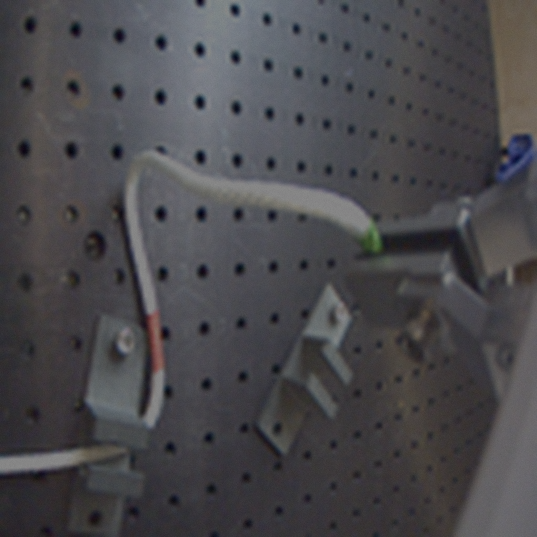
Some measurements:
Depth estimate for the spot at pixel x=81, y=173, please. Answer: 21.0 cm
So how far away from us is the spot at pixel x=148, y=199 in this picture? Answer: 23.1 cm
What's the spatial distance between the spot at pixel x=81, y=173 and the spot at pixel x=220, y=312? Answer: 9.9 cm
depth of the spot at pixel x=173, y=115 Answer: 24.0 cm
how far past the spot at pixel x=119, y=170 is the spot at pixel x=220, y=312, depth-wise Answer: 3.6 cm
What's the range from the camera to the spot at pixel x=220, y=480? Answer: 25.7 cm
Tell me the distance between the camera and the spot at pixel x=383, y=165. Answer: 34.2 cm
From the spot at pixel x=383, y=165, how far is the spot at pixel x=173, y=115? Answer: 17.7 cm
